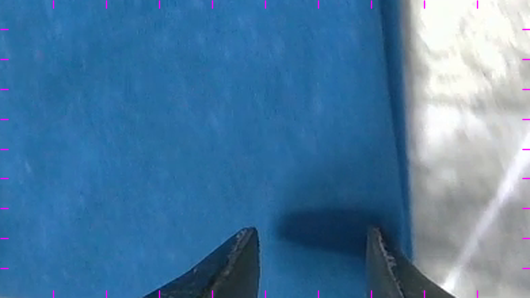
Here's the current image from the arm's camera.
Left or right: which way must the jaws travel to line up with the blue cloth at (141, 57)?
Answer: left
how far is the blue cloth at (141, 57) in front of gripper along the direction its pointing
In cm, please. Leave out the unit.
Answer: 4.6
